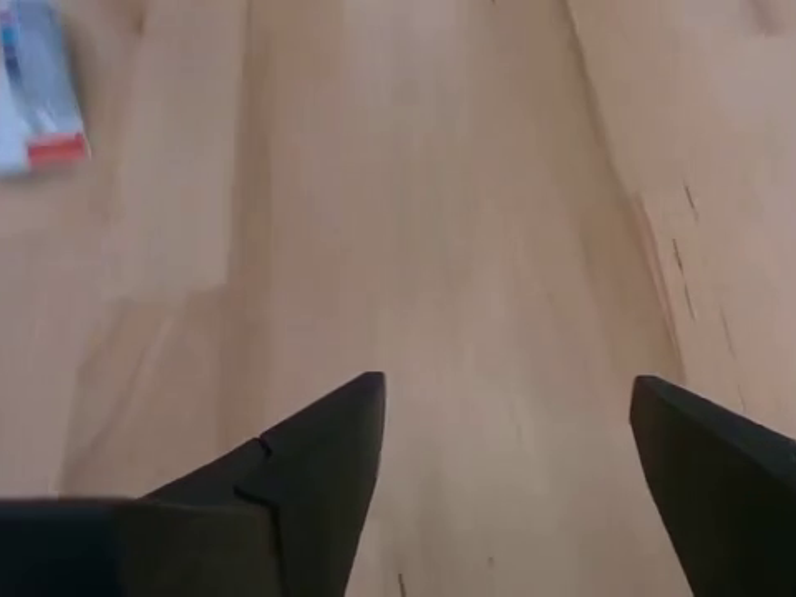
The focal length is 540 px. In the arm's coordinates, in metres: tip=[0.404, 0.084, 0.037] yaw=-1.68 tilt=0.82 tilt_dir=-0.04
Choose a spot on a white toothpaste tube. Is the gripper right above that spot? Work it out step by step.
White toothpaste tube: pixel (33, 90)
Going straight down, the gripper lands at: (518, 443)
Error right in the picture ≈ -0.183 m
Error up in the picture ≈ 0.134 m
Picture right, in the arm's axes = (cos(yaw), sin(yaw)) = (cos(-1.68), sin(-1.68)) = (-0.109, -0.994)
Picture up, in the arm's axes = (-sin(yaw), cos(yaw)) = (0.994, -0.109)
Move = error right × picture right + error up × picture up = -0.183 × (-0.109, -0.994) + 0.134 × (0.994, -0.109) = (0.153, 0.167) m
Target = tip + move = (0.404, 0.084) + (0.153, 0.167) = (0.557, 0.251) m
Length of the move = √(0.153² + 0.167²) = 0.226 m
Lined up (within 0.02 m)? 0.226 ≥ 0.02, so no
